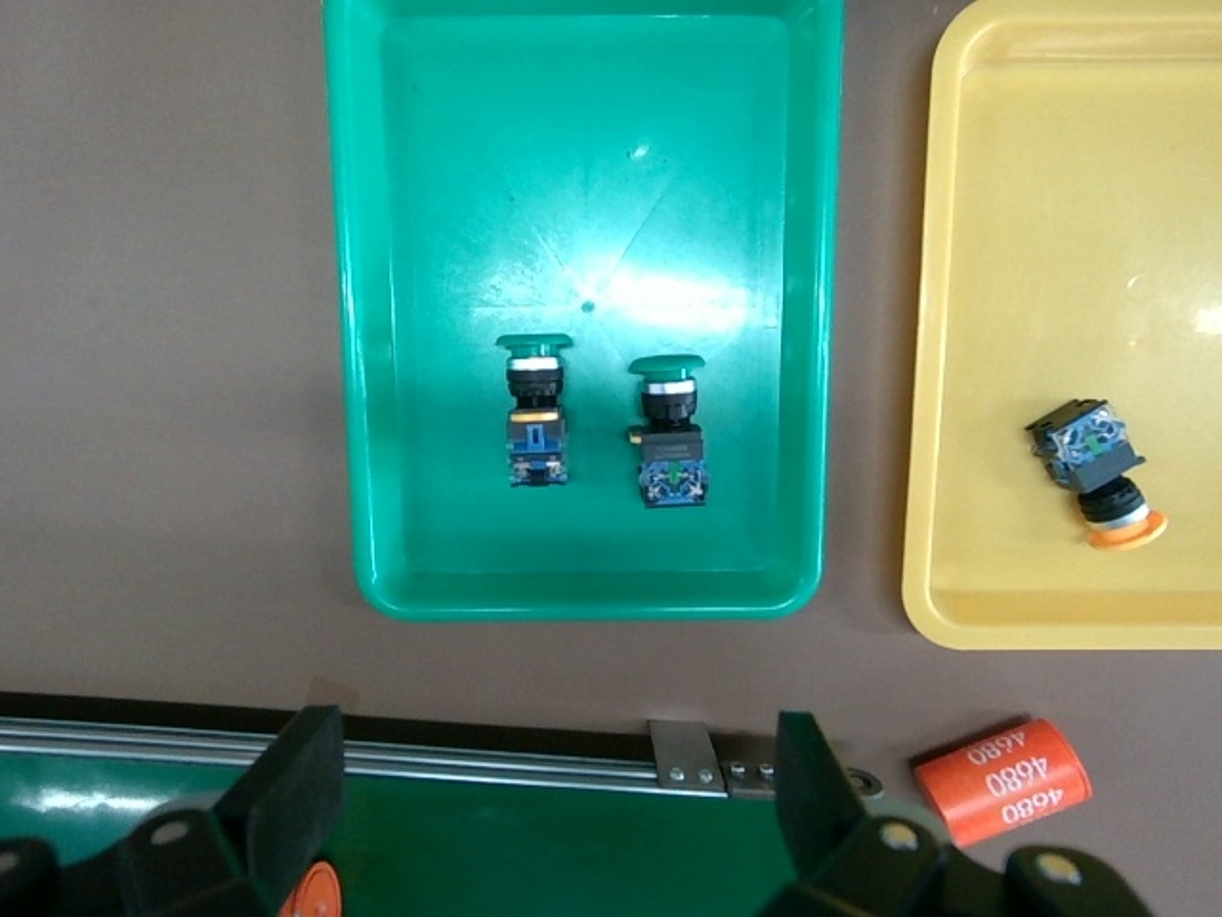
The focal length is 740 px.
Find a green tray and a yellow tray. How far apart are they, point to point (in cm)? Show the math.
Green tray: pixel (604, 172), depth: about 38.8 cm
Yellow tray: pixel (1072, 268), depth: about 39.6 cm
Difference across the image: about 25.7 cm
Depth difference = 39.6 - 38.8 = 0.8 cm
Straight-line distance = sqrt(difference across the image^2 + depth difference^2) = sqrt(25.7^2 + 0.8^2) = 25.7 cm
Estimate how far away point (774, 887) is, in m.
0.380
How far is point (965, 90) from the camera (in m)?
0.380
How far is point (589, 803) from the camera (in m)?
0.370
